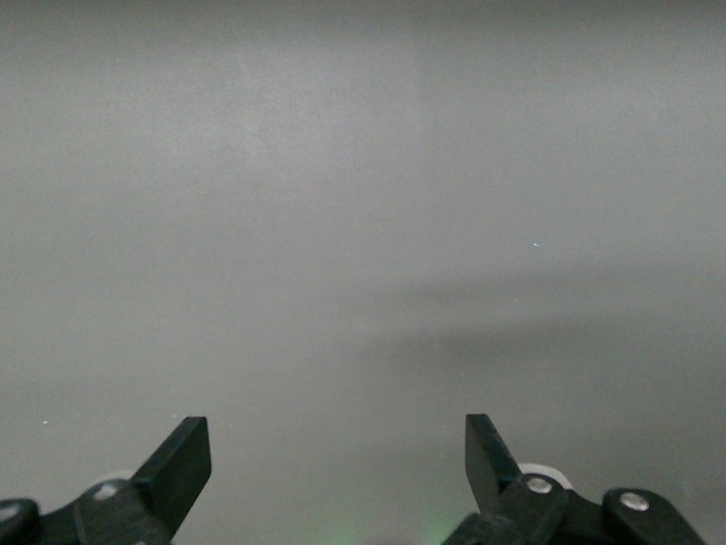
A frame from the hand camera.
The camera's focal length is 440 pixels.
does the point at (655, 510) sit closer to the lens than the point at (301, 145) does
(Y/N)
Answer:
Y
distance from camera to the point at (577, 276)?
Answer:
roughly 58.2 centimeters
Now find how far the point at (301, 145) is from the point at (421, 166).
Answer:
roughly 15.2 centimeters
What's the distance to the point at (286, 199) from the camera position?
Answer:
roughly 55.9 centimeters
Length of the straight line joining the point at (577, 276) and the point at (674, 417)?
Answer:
roughly 26.2 centimeters
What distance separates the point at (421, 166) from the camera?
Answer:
roughly 55.1 centimeters
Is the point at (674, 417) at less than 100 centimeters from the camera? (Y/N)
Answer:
Y
